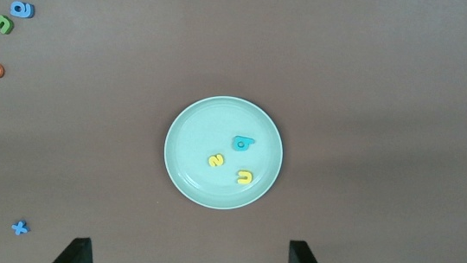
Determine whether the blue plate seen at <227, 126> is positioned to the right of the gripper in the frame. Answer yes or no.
Yes

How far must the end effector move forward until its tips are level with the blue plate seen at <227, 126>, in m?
0.412

